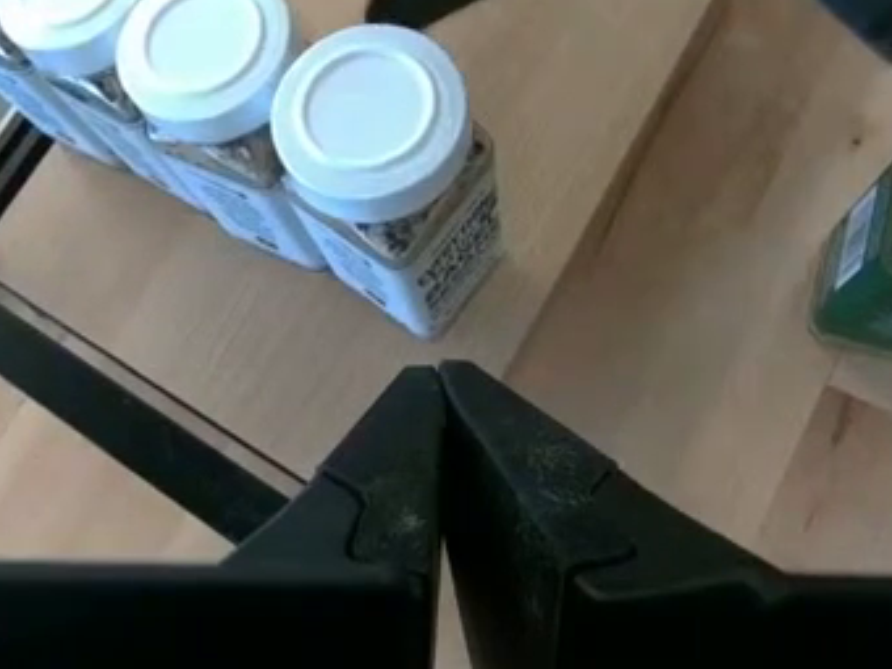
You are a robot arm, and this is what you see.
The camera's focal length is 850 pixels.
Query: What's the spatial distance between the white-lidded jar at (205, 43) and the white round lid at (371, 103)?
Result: 4.5cm
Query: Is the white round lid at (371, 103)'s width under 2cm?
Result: no
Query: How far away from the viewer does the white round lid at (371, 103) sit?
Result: 18.8cm
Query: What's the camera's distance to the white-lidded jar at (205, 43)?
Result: 20.2cm
